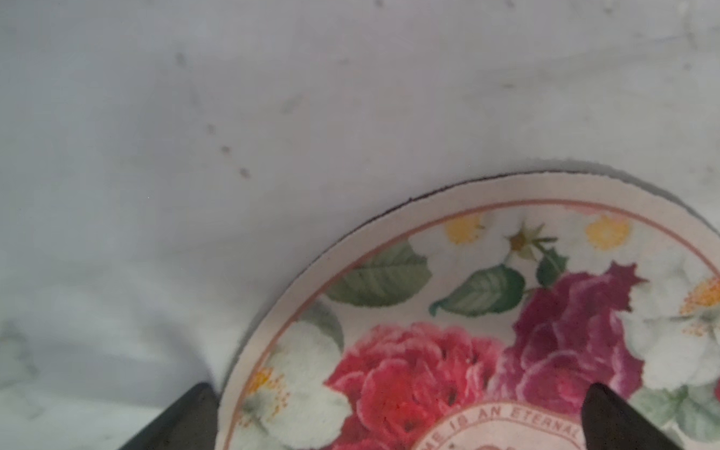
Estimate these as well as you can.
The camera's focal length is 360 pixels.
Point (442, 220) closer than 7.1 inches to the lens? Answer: Yep.
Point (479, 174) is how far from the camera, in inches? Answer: 3.3 inches.
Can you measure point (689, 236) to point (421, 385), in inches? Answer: 3.2 inches.
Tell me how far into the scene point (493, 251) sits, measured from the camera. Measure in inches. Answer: 3.5 inches.
